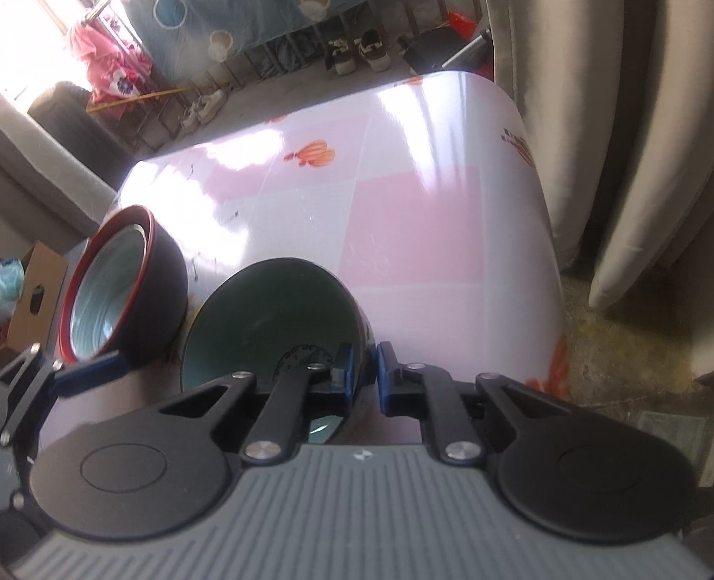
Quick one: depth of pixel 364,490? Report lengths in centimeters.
5 cm, roughly.

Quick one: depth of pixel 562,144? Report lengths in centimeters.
38 cm, roughly.

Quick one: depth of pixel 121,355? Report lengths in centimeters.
20 cm, roughly.

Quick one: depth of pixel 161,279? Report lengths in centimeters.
22 cm, roughly.

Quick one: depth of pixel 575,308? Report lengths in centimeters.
58 cm, roughly.

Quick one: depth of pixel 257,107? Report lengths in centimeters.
142 cm, roughly.

